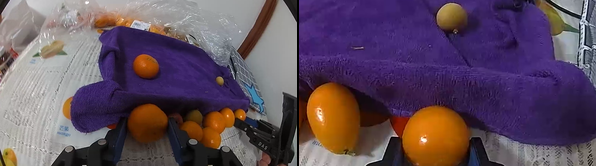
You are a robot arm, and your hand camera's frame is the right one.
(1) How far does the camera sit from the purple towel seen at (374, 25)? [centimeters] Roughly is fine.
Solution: 20 cm
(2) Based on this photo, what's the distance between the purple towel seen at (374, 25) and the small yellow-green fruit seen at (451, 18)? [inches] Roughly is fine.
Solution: 3 in
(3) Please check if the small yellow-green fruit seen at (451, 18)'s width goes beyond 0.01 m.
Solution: yep
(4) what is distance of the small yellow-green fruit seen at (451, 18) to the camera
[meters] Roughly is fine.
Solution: 0.17 m
